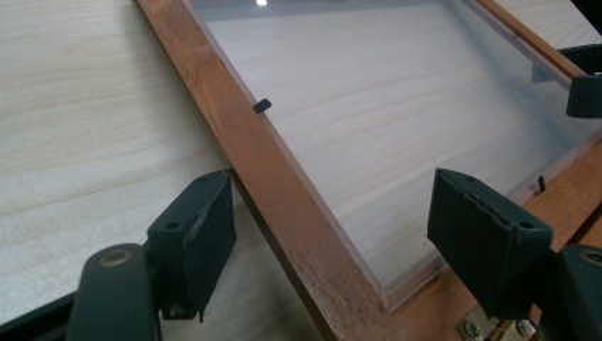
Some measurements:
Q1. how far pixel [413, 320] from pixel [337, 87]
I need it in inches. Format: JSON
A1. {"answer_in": 5.1}

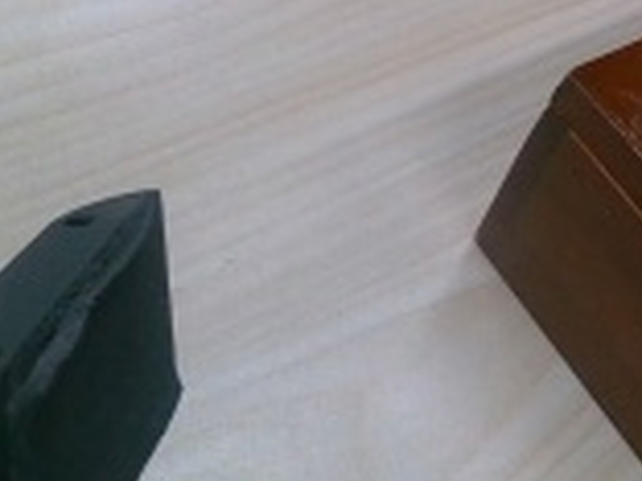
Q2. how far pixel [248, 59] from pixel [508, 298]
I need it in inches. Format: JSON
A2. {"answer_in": 3.6}

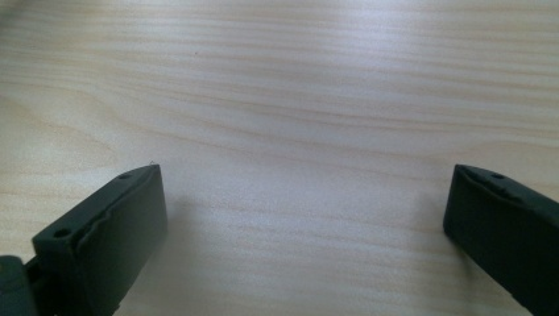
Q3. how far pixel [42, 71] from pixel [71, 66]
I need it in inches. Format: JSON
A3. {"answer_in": 0.5}

